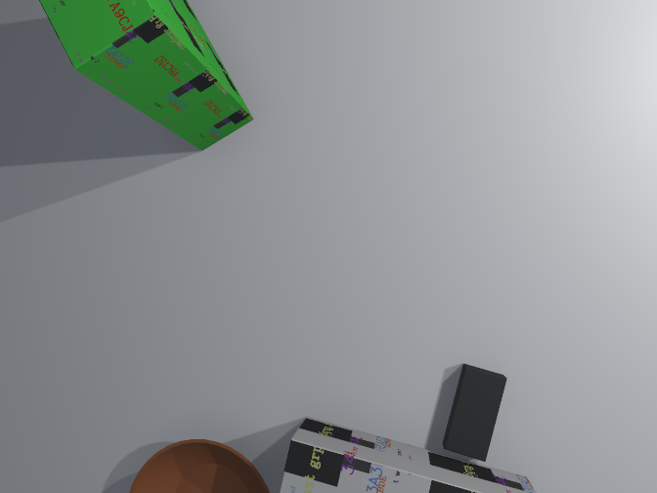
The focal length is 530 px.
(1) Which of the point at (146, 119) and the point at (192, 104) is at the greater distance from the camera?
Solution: point at (146, 119)
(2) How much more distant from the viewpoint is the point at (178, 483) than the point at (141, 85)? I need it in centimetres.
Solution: 13.1
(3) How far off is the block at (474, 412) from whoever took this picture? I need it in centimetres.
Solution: 45.3
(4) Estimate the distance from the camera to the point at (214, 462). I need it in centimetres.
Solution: 49.7
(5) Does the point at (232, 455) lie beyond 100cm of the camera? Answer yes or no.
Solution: no
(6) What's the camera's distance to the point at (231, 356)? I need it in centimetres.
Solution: 50.6
